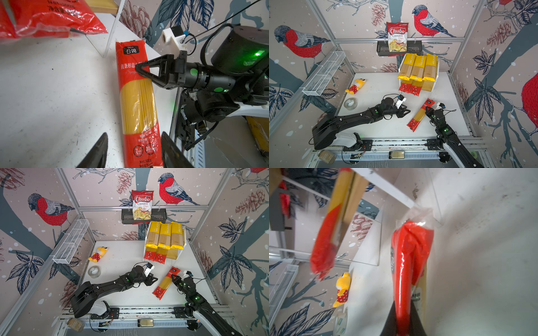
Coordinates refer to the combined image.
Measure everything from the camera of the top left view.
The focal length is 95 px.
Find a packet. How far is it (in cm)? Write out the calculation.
Pixel: (138, 101)
Edge pixels: (120, 105), (155, 103)
Size in pixels = √((155 - 120)² + (105 - 103)²) = 35 px
Real size ≈ 8.1 cm
Distance from the camera = focal length · real size / size in pixels = 95 · 8.1 / 35 = 22.0 cm
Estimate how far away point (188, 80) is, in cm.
20.1
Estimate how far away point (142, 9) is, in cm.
51.2
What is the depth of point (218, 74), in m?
0.194
